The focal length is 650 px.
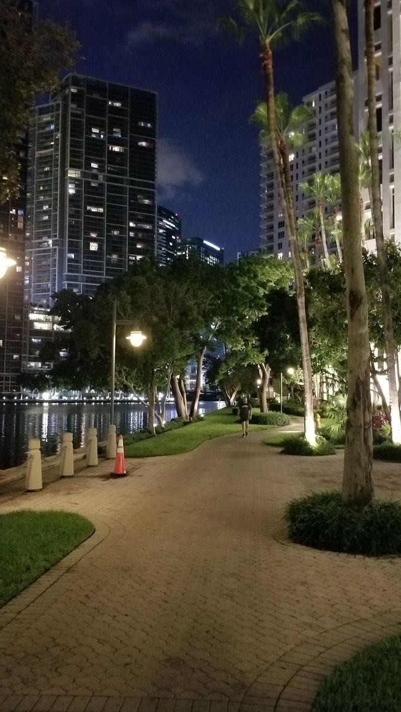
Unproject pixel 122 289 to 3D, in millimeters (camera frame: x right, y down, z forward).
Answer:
(-4045, -3459, 33635)

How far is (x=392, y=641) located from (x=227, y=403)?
67387 millimetres

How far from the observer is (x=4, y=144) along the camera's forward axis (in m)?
8.49

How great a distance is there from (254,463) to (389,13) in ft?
133

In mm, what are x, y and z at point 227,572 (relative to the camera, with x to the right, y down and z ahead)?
(301, 2417, 7283)

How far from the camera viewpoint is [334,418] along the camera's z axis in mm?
25432

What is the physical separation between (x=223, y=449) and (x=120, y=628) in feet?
59.6

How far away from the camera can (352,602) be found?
20.3 ft

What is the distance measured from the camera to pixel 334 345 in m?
22.9

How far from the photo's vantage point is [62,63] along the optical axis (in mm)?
8701

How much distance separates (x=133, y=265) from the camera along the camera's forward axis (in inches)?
1542

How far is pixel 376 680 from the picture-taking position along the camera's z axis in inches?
168

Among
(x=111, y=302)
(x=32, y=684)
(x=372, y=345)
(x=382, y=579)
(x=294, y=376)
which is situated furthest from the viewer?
(x=294, y=376)

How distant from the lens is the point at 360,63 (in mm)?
49035

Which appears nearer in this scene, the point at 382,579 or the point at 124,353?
the point at 382,579

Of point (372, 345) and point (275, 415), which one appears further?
point (275, 415)

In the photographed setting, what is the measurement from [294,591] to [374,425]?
1846 centimetres

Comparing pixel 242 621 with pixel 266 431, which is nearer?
pixel 242 621

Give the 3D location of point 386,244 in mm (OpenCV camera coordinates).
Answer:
(6802, -4075, 23642)

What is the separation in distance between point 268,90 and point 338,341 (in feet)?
28.2

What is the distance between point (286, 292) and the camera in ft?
112

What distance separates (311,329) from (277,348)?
11.0m

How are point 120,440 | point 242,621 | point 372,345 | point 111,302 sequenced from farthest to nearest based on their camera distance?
point 111,302, point 372,345, point 120,440, point 242,621
